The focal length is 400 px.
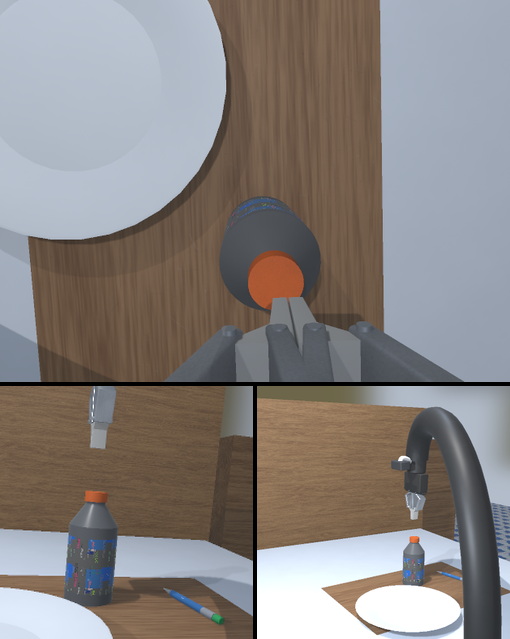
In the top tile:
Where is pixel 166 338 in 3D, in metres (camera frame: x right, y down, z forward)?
(-0.081, 0.135, 0.365)

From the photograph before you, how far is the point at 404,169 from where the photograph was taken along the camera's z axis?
14.13 inches

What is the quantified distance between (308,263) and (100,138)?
0.215 metres

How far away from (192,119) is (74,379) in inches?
10.28

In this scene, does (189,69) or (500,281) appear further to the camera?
(500,281)

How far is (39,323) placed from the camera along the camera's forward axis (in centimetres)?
36.0

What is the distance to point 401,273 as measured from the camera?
14.44 inches

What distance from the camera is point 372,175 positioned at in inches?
14.10

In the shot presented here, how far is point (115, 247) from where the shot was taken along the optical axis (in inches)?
14.04

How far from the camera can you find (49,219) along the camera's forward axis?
0.334 meters

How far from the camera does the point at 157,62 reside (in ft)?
1.117

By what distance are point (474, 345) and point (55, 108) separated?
1.434 feet

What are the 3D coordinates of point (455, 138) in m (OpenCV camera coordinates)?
(0.181, -0.047, 0.358)

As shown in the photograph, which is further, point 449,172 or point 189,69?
point 449,172

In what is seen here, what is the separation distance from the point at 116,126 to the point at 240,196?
0.403 feet

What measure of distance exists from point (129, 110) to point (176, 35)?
7.5 centimetres

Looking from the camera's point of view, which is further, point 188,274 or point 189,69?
point 188,274

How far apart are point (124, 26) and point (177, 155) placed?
0.119m

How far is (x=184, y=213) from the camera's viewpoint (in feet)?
1.167

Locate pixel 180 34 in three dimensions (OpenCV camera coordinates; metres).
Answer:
(-0.062, -0.130, 0.331)

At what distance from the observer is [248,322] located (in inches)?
14.40
